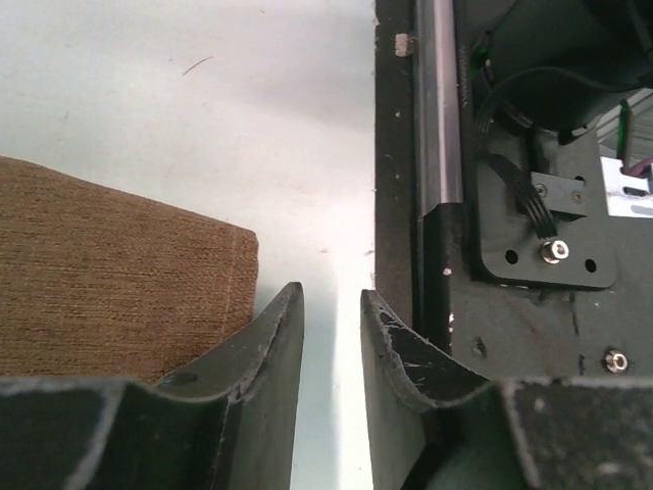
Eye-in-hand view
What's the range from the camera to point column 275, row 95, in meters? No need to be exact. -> 0.19 meters from the camera.
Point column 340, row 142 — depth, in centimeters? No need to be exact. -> Estimated at 19 centimeters.
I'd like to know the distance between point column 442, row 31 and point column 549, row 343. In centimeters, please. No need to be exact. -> roughly 16 centimeters
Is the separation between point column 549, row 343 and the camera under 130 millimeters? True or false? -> False.
